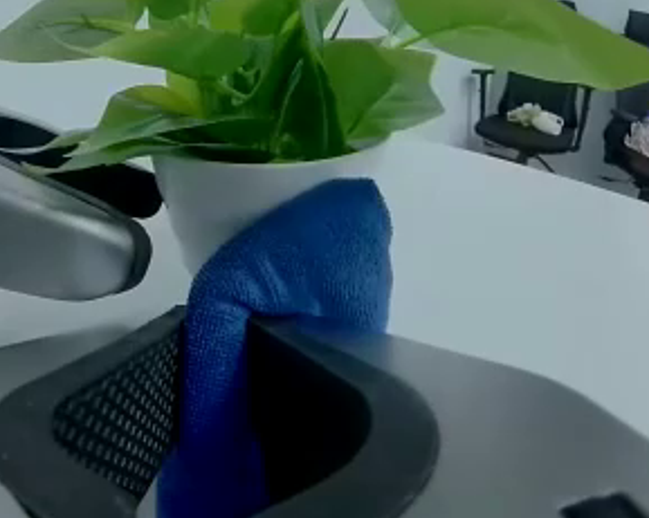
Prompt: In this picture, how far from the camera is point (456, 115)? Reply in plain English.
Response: Point (456, 115) sits about 1.81 meters away.

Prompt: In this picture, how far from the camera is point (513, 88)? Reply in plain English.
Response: It's about 1.85 meters away.

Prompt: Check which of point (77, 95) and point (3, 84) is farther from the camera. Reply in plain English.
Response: The more distant is point (77, 95).

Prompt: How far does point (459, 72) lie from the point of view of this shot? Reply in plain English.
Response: Its depth is about 1.65 meters.

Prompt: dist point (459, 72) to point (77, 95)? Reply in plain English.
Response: Around 1.82 meters, point to point.

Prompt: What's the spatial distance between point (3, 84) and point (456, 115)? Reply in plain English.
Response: The distance is about 2.03 meters.

